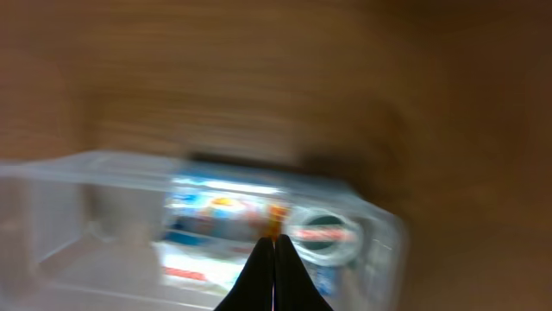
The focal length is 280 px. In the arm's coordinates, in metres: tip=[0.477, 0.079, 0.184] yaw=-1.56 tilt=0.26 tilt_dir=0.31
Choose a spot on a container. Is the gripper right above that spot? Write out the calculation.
Container: pixel (87, 214)
Where the gripper would land: (289, 155)
Error right in the image ~ -0.233 m
Error up in the image ~ -0.076 m
Image right, in the arm's axes = (cos(yaw), sin(yaw)) = (cos(-1.56), sin(-1.56)) = (0.011, -1.000)
Image up, in the arm's axes = (-sin(yaw), cos(yaw)) = (1.000, 0.011)
Move = error right * image right + error up * image up = -0.233 * (0.011, -1.000) + (-0.076) * (1.000, 0.011) = (-0.079, 0.232) m
Goal = tip + move = (0.477, 0.079) + (-0.079, 0.232) = (0.398, 0.311) m
Distance to move = sqrt((-0.079)**2 + 0.232**2) = 0.245 m
Lined up (within 0.02 m)? 0.245 >= 0.02, so no
